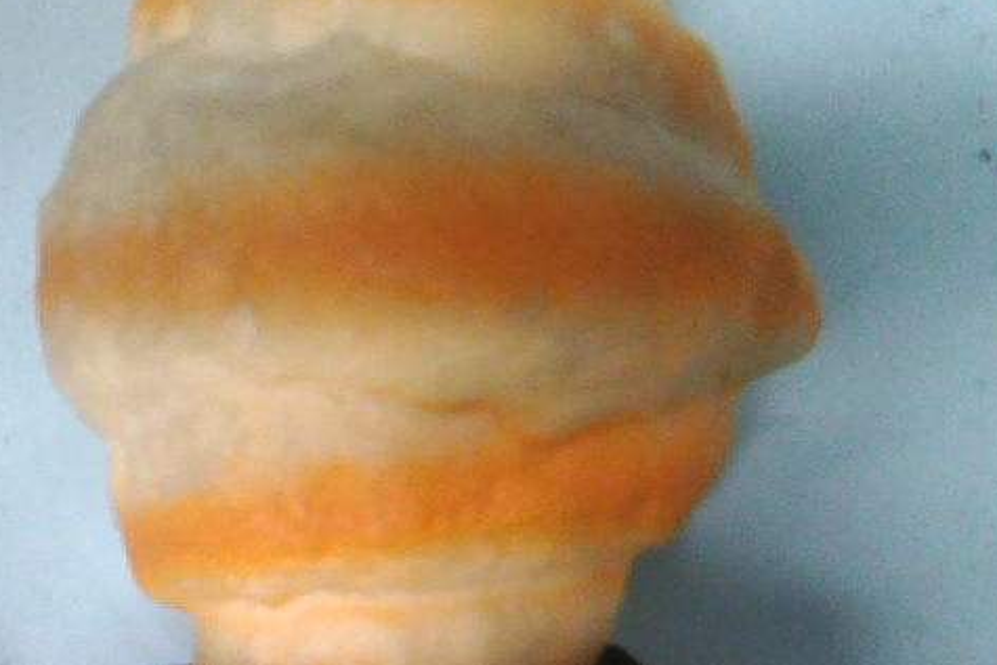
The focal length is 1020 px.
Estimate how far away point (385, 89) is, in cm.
8.7
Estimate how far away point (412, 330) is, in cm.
8.0
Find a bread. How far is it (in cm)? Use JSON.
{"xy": [422, 280], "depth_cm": 8.0}
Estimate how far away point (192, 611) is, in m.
0.099
